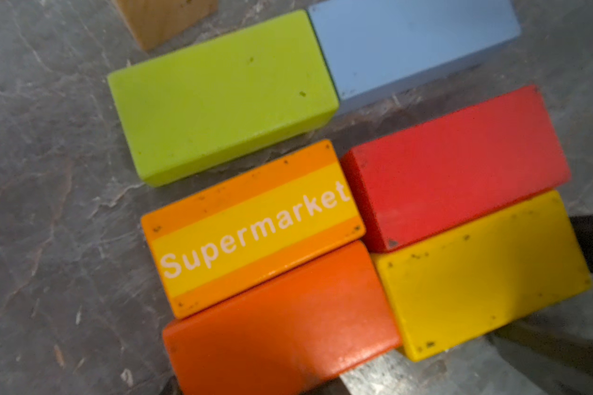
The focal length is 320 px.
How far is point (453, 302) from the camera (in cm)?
8.9
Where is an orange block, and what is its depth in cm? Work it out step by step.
Position in the image: (256, 350)
Edge pixels: (179, 385), (384, 294)
Span in pixels = √((384 − 179)² + (385 − 294)²) = 224 px
Actual span ≈ 6.0 cm
Depth = focal length × actual span / span in pixels = 320 × 6.0 / 224 = 8.6 cm
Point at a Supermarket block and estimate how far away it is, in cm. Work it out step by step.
Position in the image: (272, 218)
Edge pixels: (158, 268), (348, 187)
Span in pixels = √((348 − 158)² + (268 − 187)²) = 207 px
Actual span ≈ 5.7 cm
Depth = focal length × actual span / span in pixels = 320 × 5.7 / 207 = 8.8 cm
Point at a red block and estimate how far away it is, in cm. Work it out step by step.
Position in the image: (451, 169)
Edge pixels: (357, 204), (555, 134)
Span in pixels = √((555 − 357)² + (204 − 134)²) = 210 px
Actual span ≈ 6.3 cm
Depth = focal length × actual span / span in pixels = 320 × 6.3 / 210 = 9.6 cm
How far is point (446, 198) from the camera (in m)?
0.091
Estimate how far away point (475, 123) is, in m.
0.093
